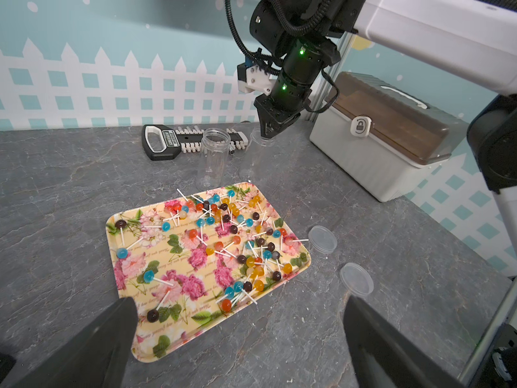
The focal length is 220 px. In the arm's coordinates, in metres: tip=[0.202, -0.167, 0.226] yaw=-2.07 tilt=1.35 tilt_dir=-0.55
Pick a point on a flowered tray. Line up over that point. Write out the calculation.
Flowered tray: pixel (201, 274)
Where the gripper would land: below the image
Offset right in the image: about -0.007 m
Offset up in the image: about 0.132 m
Image right, in the arm's axes = (cos(yaw), sin(yaw)) = (cos(-2.07), sin(-2.07)) = (-0.479, -0.878)
Image up, in the arm's axes = (-sin(yaw), cos(yaw)) = (0.878, -0.479)
Move = offset right * image right + offset up * image up = -0.007 * (-0.479, -0.878) + 0.132 * (0.878, -0.479) = (0.119, -0.057) m
Target = tip + move = (0.202, -0.167) + (0.119, -0.057) = (0.321, -0.224) m
Distance to move = sqrt(0.119^2 + (-0.057)^2) = 0.132 m
Lined up already (within 0.02 m)? 0.132 >= 0.02, so no
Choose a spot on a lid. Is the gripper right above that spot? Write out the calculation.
Lid: pixel (356, 278)
Where the gripper would land: below the image
Offset right in the image: about 0.258 m
Offset up in the image: about 0.156 m
Image right, in the arm's axes = (cos(yaw), sin(yaw)) = (cos(-2.07), sin(-2.07)) = (-0.479, -0.878)
Image up, in the arm's axes = (-sin(yaw), cos(yaw)) = (0.878, -0.479)
Move = offset right * image right + offset up * image up = 0.258 * (-0.479, -0.878) + 0.156 * (0.878, -0.479) = (0.013, -0.301) m
Target = tip + move = (0.202, -0.167) + (0.013, -0.301) = (0.215, -0.468) m
Distance to move = sqrt(0.013^2 + (-0.301)^2) = 0.301 m
Lined up (within 0.02 m)? 0.301 >= 0.02, so no
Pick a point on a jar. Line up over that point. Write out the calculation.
Jar: pixel (216, 138)
Where the gripper would land: below the image
Offset right in the image: about -0.017 m
Offset up in the image: about 0.345 m
Image right, in the arm's axes = (cos(yaw), sin(yaw)) = (cos(-2.07), sin(-2.07)) = (-0.479, -0.878)
Image up, in the arm's axes = (-sin(yaw), cos(yaw)) = (0.878, -0.479)
Move = offset right * image right + offset up * image up = -0.017 * (-0.479, -0.878) + 0.345 * (0.878, -0.479) = (0.311, -0.150) m
Target = tip + move = (0.202, -0.167) + (0.311, -0.150) = (0.513, -0.317) m
Distance to move = sqrt(0.311^2 + (-0.150)^2) = 0.345 m
Lined up already (within 0.02 m)? 0.345 >= 0.02, so no
